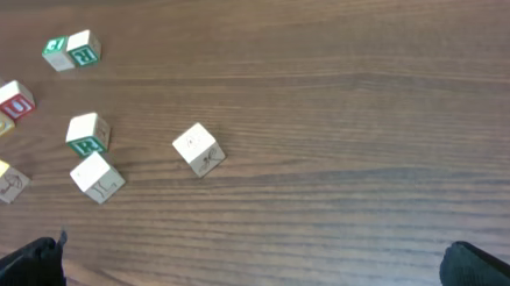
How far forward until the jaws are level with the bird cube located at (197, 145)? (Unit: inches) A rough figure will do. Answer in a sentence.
The fingertips would draw even with the bird cube located at (197, 145) after a forward move of 8 in.
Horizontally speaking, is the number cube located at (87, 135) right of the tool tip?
No
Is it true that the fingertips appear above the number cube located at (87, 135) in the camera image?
No.
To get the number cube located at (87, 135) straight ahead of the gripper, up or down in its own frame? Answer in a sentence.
To aim directly at the number cube located at (87, 135), the end effector must shift, in its own frame, down.
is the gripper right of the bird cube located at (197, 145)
Yes
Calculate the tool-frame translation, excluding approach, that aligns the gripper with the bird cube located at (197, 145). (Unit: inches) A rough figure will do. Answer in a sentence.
In the end effector's frame, pointing the fingers straight at the bird cube located at (197, 145) calls for a shift of 2 in to the left and 3 in down.
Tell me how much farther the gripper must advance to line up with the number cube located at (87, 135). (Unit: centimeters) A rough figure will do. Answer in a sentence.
Depth-wise, along the approach, the number cube located at (87, 135) lies in front of the fingers by 26 cm.
